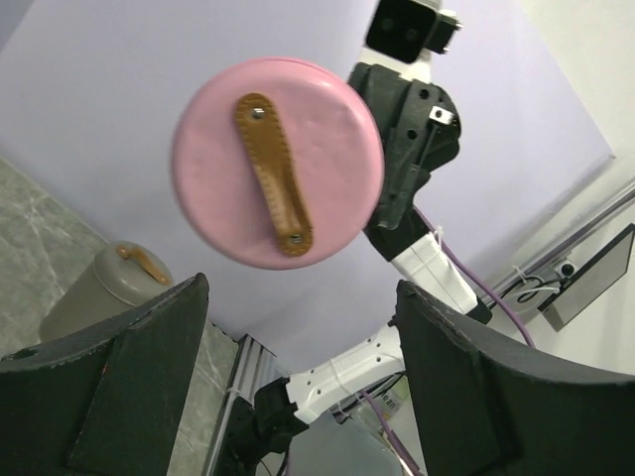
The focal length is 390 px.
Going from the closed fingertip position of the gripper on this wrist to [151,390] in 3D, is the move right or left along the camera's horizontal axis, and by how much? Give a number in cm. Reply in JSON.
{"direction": "left", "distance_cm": 3.7}

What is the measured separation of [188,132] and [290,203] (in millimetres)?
57

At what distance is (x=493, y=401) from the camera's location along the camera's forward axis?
67 millimetres

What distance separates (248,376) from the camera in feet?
2.628

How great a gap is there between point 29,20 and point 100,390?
2.846ft

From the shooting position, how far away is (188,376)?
130 mm

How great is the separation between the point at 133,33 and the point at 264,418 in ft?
2.285

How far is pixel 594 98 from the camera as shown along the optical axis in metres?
0.781

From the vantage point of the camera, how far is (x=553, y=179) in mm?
826

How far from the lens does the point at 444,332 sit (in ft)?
0.306

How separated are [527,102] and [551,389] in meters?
0.863

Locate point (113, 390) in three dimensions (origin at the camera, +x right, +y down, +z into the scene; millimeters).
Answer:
(-43, 32, 82)

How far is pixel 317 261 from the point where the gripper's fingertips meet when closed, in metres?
0.061

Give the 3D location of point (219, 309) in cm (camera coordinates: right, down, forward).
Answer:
(-21.9, 15.8, 88.2)

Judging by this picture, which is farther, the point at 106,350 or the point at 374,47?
the point at 374,47

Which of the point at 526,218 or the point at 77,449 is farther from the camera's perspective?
the point at 526,218

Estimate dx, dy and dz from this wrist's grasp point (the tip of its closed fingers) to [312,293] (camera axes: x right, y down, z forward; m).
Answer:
(-0.003, 0.100, 0.726)

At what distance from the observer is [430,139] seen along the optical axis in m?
0.285

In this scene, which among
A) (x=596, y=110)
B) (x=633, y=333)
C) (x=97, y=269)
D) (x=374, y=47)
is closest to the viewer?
(x=374, y=47)

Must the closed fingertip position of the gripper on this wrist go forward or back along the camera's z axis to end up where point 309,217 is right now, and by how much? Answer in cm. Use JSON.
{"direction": "forward", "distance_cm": 4.1}

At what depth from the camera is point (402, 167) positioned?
275 mm

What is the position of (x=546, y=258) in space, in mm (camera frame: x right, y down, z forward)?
(478, 37, 801)

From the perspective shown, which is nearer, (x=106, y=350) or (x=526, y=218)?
(x=106, y=350)

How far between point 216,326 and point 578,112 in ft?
2.874

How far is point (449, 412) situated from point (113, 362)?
0.075 metres

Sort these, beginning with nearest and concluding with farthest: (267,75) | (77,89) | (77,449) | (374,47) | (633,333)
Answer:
1. (77,449)
2. (267,75)
3. (374,47)
4. (77,89)
5. (633,333)

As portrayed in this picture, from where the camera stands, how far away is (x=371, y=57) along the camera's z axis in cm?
28.4
